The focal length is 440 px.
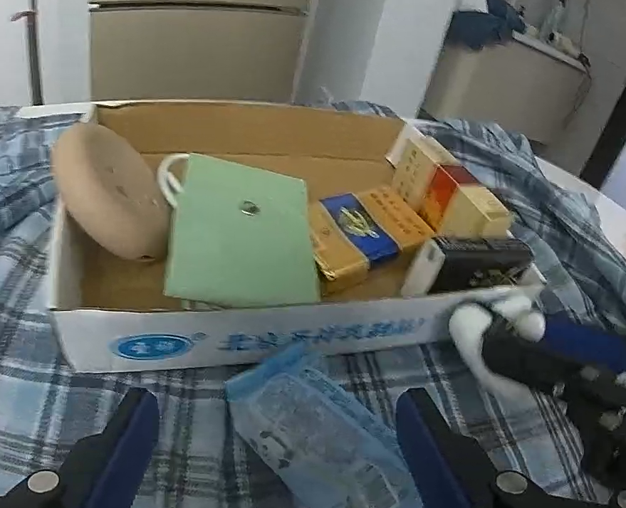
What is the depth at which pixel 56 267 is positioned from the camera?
142 mm

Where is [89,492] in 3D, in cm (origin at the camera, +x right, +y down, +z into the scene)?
(-4.1, 4.4, 6.4)

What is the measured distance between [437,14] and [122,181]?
50.22 inches

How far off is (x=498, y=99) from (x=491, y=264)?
1.478 meters

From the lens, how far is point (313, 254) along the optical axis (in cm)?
22.3

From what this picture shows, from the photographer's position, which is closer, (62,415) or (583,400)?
(583,400)

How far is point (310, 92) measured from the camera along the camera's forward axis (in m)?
1.592

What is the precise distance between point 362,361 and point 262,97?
3.328 ft

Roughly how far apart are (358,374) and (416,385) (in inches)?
1.16

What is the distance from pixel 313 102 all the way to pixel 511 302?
1.521 m

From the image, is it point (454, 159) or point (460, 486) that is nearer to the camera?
point (460, 486)

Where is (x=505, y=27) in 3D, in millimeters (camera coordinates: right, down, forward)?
(633, -735, 1181)

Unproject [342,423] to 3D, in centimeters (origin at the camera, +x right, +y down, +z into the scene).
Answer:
(1.0, 5.6, 13.7)

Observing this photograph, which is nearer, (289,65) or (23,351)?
(23,351)

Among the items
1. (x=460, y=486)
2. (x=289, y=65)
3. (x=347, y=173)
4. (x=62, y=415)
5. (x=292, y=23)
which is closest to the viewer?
(x=460, y=486)

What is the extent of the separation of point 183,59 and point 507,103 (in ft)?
3.813

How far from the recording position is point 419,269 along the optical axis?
0.706 ft

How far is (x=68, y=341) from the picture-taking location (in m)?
0.139

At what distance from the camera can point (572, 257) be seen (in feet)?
0.987

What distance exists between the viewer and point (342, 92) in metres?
1.380

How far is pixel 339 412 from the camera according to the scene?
0.140 m

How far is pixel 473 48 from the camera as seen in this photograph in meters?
1.256

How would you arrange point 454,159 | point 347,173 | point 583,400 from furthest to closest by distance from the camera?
point 347,173, point 454,159, point 583,400
